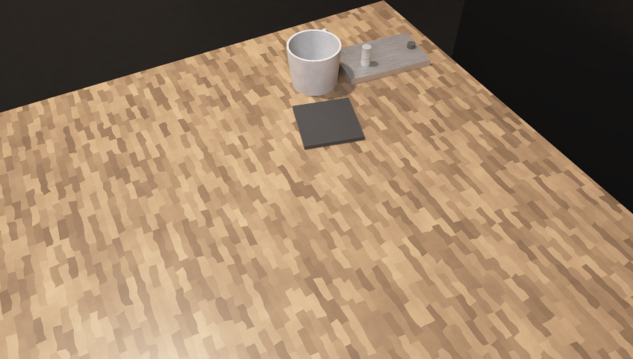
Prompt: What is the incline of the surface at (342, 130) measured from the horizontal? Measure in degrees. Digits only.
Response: 0

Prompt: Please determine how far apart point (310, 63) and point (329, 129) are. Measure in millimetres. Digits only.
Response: 105

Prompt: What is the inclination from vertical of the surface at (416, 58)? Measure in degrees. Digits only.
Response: 89

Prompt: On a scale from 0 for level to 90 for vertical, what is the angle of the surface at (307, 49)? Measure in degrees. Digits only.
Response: 85

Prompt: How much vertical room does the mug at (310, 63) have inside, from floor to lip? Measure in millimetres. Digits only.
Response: 67

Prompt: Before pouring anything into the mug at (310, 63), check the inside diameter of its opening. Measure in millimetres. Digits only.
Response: 80

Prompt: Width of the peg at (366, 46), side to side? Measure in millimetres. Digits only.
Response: 16

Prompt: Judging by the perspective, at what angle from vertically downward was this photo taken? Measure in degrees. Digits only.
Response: 41

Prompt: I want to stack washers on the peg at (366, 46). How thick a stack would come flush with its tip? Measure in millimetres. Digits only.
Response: 35

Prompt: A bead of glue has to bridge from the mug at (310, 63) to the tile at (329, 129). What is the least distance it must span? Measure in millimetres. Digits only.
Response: 22

